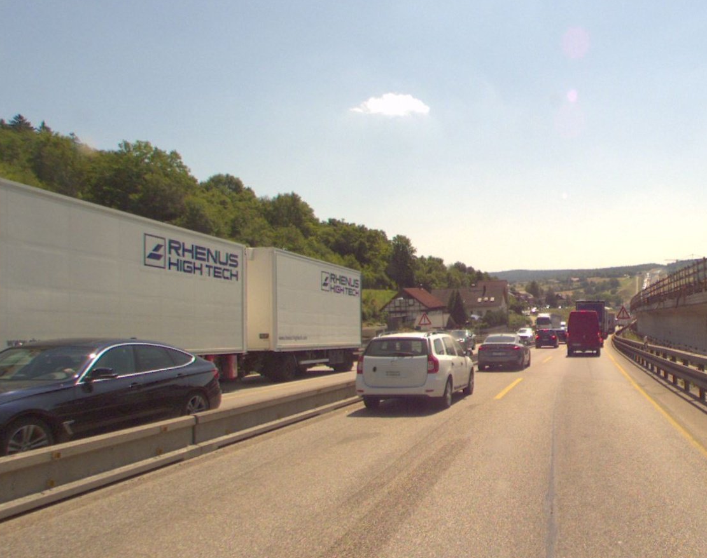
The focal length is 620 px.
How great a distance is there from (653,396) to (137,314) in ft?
36.2

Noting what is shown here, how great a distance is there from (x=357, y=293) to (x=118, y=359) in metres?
15.8

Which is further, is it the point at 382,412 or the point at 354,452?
the point at 382,412

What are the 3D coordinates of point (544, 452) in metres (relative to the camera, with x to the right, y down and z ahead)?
(2.27, 2.10, 7.18)

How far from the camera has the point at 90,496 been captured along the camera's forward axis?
22.6 ft

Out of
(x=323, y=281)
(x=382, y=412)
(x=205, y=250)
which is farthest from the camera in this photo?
(x=323, y=281)

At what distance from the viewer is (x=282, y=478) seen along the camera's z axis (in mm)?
6921

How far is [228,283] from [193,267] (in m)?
1.49

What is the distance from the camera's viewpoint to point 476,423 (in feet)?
32.6

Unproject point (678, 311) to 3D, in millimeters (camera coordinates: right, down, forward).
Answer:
(21591, 1929, 37769)

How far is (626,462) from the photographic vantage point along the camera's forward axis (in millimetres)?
6317

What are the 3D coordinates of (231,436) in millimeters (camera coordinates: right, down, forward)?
(-1593, 2184, 9405)

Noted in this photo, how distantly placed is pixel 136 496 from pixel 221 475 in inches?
34.8

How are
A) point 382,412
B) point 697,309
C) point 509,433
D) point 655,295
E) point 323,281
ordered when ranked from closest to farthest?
point 509,433, point 382,412, point 323,281, point 697,309, point 655,295

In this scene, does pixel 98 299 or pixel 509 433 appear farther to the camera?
pixel 98 299

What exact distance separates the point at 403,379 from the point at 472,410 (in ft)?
5.03

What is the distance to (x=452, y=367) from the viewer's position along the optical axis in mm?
12539

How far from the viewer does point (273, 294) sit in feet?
68.6

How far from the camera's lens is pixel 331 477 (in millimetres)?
6783

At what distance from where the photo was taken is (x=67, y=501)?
6.72 metres

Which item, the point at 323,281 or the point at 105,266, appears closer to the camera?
the point at 105,266

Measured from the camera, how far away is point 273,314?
20807mm

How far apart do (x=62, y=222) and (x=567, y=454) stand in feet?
32.6
